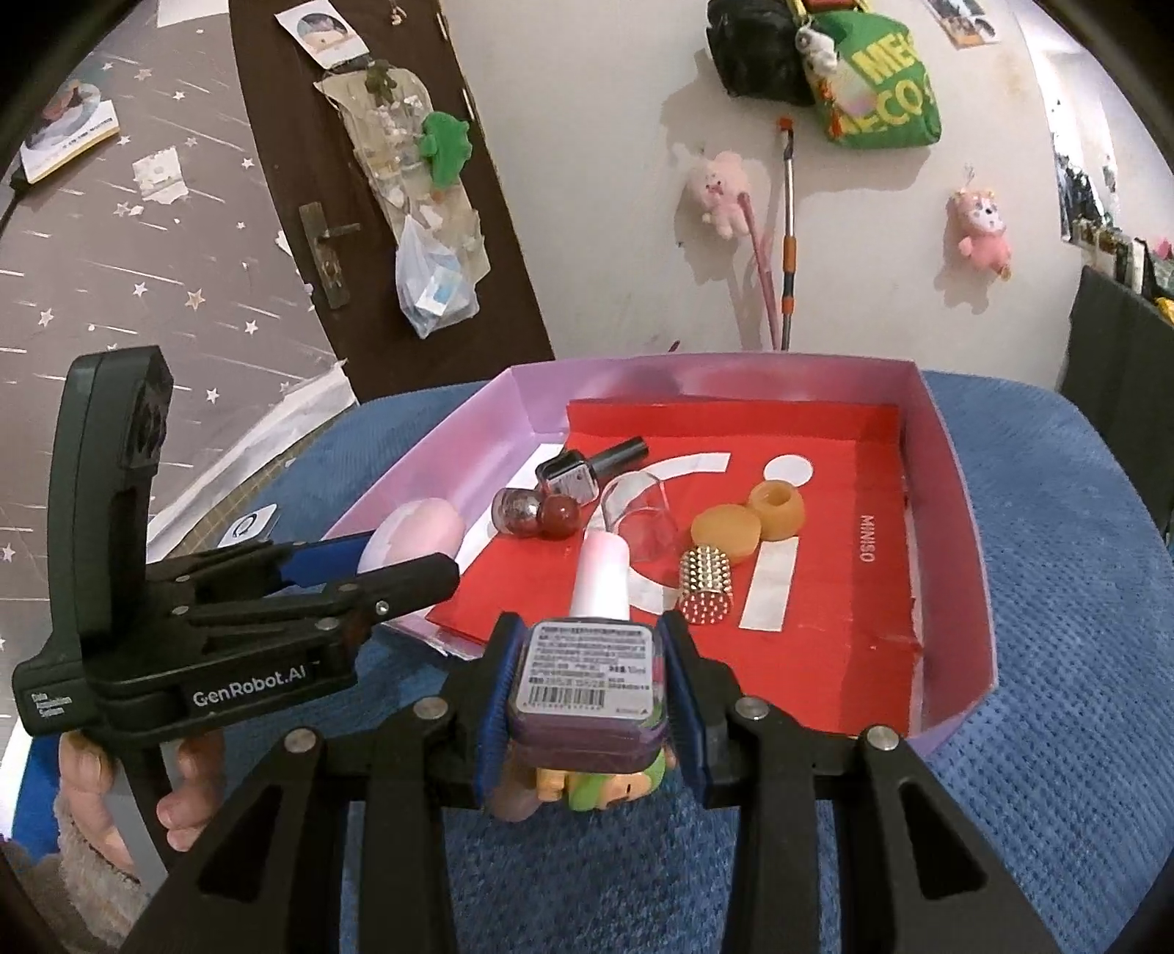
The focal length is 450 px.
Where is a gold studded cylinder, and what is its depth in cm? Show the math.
Position in the image: (706, 588)
Edge pixels: (704, 544), (704, 623)
Span in the image = 623 - 544 = 79 px
Actual span ~ 3.8 cm
Depth = focal length * actual span / span in the image = 450 * 3.8 / 79 = 21.6 cm
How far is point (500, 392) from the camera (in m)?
0.361
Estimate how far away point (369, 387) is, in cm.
90.1
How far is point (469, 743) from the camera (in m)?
0.070
